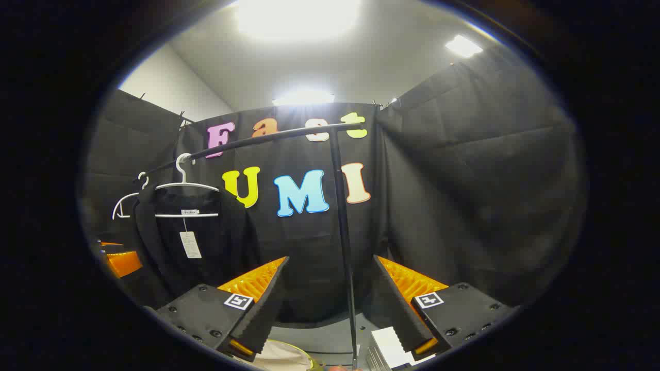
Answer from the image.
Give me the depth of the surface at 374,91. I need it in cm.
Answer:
About 259.0 centimetres
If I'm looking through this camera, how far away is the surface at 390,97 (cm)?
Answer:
About 273.7 centimetres
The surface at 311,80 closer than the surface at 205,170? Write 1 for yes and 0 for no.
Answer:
0
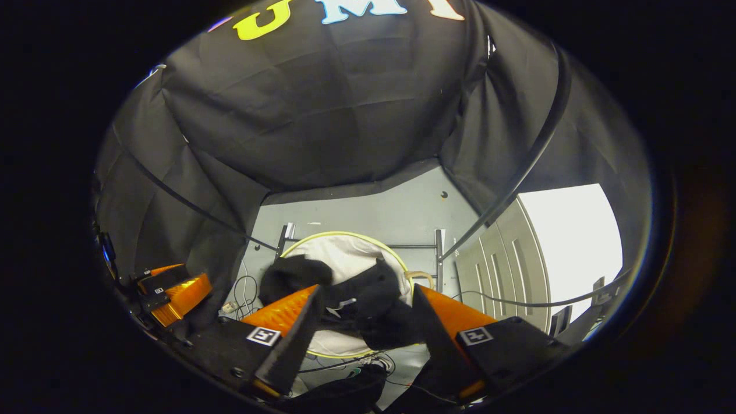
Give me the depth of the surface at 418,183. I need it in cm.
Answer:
About 100.7 centimetres
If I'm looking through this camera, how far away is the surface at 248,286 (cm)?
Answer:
About 76.6 centimetres
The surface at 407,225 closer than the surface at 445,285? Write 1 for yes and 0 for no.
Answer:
0
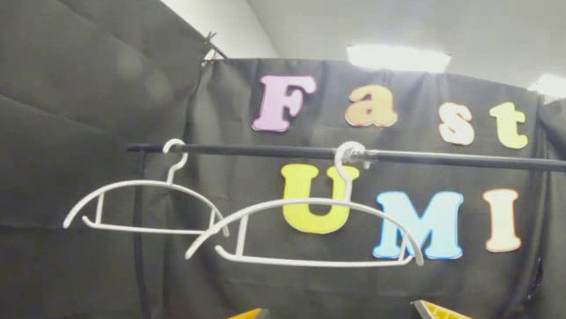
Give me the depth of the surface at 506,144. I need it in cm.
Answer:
About 98.6 centimetres
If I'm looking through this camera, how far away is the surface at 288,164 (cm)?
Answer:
About 121.5 centimetres
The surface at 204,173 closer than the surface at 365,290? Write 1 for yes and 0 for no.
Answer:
0
